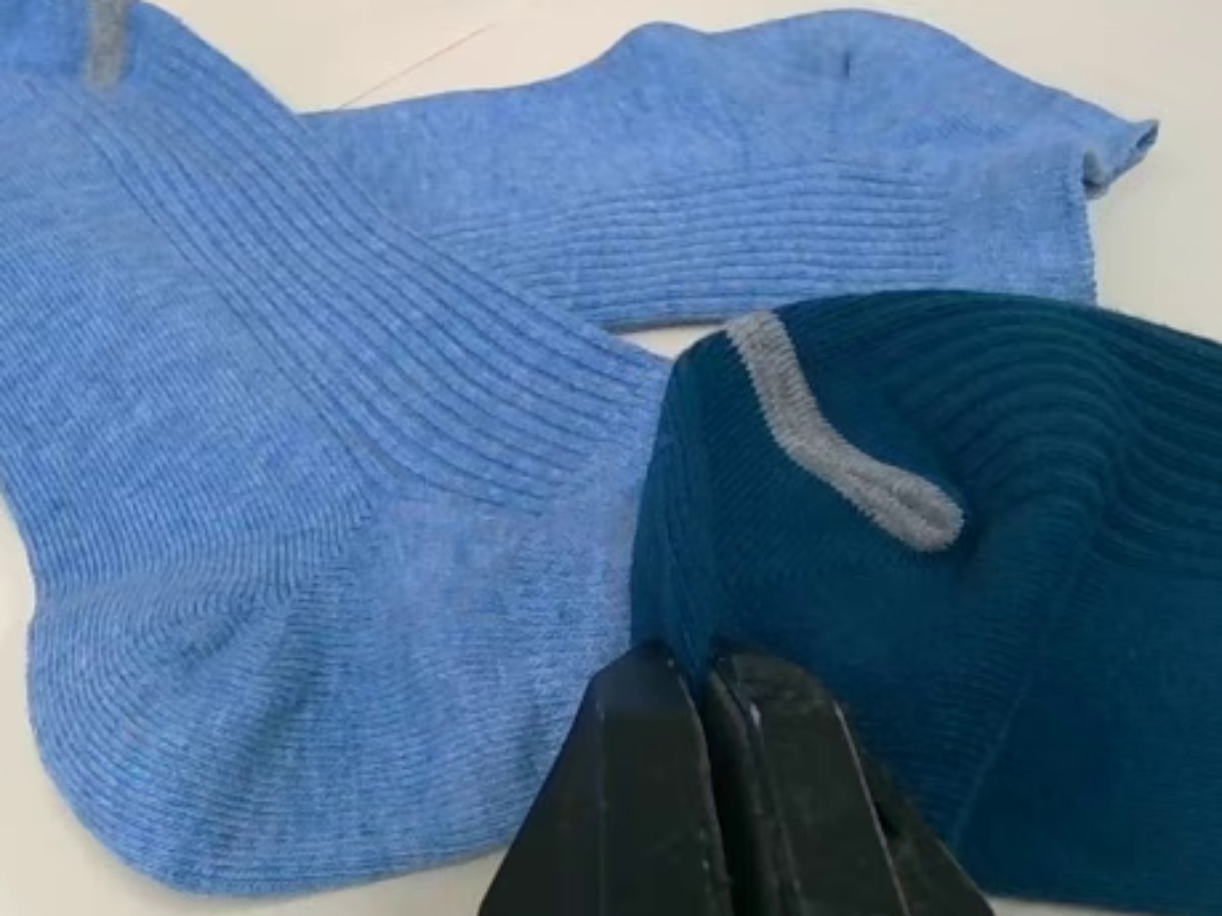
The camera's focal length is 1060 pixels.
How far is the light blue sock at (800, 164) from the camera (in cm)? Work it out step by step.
Real size ≈ 14.0 cm
Edges: (367, 191), (1148, 144)
Apparent size = √((1148 - 367)² + (191 - 144)²) = 782 px
Depth = focal length · real size / apparent size = 1060 · 14.0 / 782 = 19.0 cm
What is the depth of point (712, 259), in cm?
17.1
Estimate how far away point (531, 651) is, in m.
0.12
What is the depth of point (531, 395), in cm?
15.1
